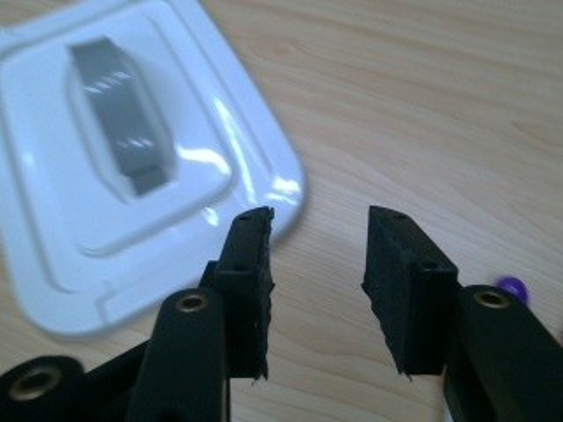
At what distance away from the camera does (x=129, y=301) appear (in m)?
0.196

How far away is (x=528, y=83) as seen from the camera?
0.793 ft

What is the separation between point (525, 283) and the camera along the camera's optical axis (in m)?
0.194

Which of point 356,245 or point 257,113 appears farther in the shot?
point 257,113

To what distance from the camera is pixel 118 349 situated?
0.197m

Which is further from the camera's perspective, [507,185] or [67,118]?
[67,118]

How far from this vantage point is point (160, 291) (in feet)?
0.649

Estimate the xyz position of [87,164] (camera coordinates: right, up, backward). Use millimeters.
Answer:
(-116, 28, -230)

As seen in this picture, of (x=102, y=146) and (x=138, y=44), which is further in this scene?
(x=138, y=44)

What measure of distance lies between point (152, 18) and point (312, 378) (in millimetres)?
263

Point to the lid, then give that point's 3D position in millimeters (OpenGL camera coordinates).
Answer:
(92,176), at (-111, 20, -226)

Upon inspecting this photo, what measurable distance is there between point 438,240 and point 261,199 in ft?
0.327

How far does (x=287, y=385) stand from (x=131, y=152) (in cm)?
14.6

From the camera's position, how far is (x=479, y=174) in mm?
219

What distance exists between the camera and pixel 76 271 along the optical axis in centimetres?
20.6

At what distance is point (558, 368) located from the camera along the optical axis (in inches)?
2.10

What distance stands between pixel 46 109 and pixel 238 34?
13.9cm

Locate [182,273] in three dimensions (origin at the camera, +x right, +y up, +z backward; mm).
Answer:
(-52, -33, -201)
